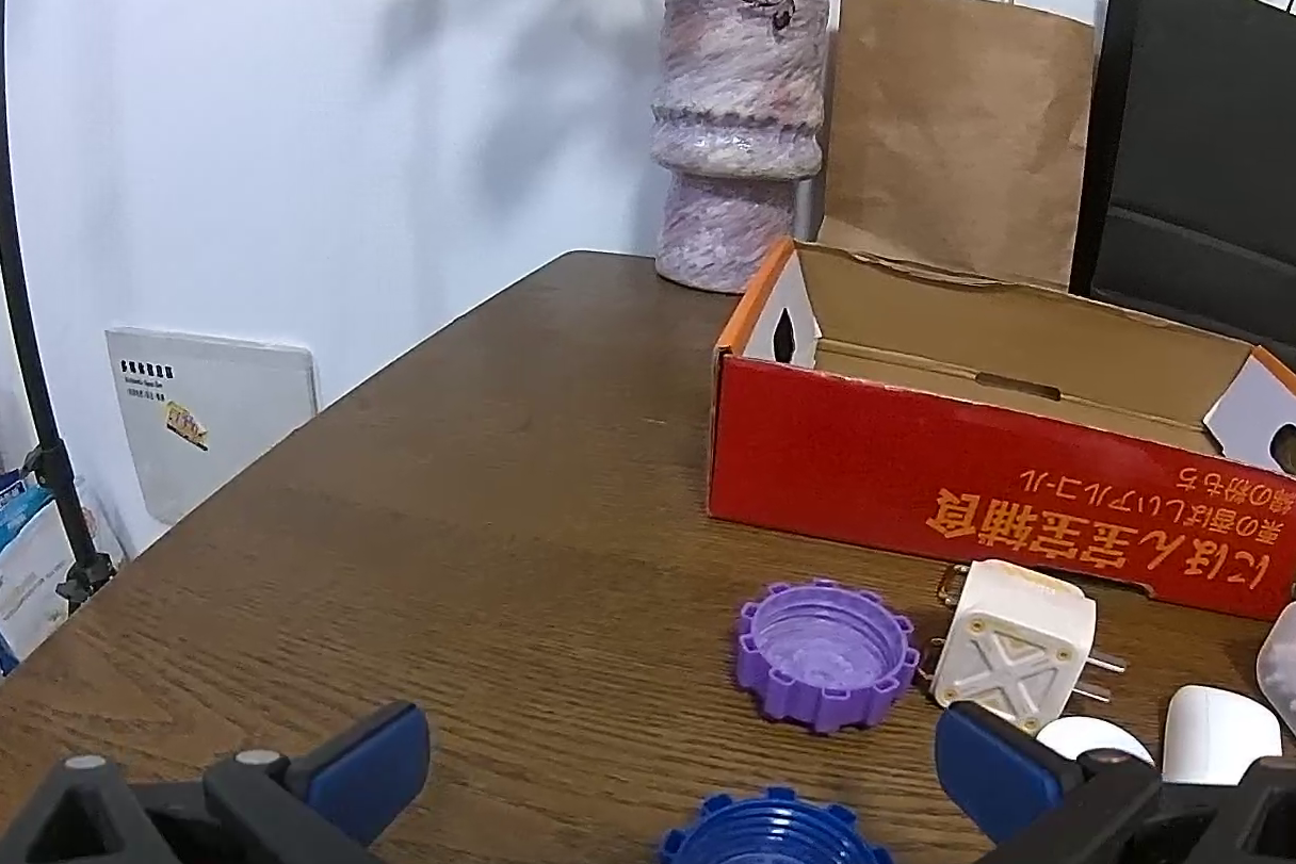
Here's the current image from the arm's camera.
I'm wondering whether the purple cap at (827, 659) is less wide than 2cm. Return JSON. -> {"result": false}
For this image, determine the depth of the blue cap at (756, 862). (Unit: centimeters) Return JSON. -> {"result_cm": 16.6}
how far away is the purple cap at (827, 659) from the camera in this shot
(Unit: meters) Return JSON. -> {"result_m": 0.232}
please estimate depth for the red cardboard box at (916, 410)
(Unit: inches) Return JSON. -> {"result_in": 10.7}
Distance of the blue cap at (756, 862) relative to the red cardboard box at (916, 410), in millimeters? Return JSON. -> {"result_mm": 170}
